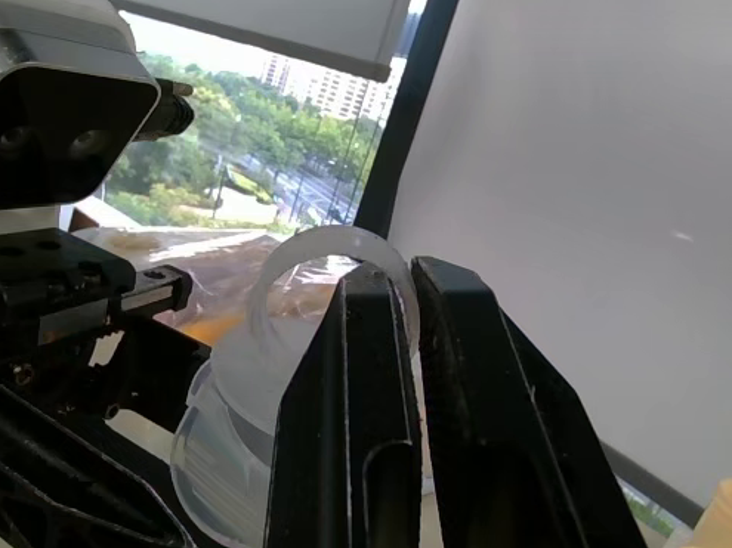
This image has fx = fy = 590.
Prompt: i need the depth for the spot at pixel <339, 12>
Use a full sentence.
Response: The z-distance from the camera to the spot at pixel <339, 12> is 93.2 centimetres.

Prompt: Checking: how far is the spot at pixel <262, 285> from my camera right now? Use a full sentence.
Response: The depth of the spot at pixel <262, 285> is 10.4 centimetres.

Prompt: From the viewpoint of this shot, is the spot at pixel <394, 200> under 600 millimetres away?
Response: no

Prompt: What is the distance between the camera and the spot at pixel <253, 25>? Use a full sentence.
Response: The range from the camera to the spot at pixel <253, 25> is 99.9 centimetres.

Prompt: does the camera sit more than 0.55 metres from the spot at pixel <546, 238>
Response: yes

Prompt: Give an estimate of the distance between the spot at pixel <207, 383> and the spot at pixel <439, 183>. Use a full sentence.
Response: The segment joining the spot at pixel <207, 383> and the spot at pixel <439, 183> has a length of 80.6 centimetres.

